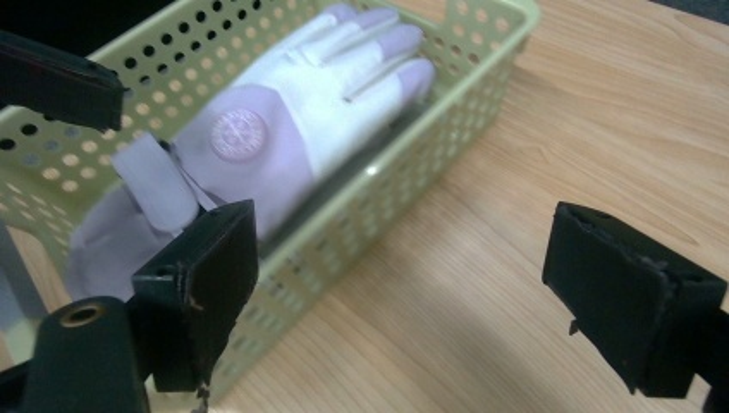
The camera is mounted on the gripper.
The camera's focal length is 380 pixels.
Query: If this photo were rotated a quarter turn clockwise, which part would the round logo end up in, bottom or top?
a) bottom
b) top
Result: b)
Query: If I poke the round logo on its left side, will it slide toward the centre of the photo?
a) yes
b) no
Result: a)
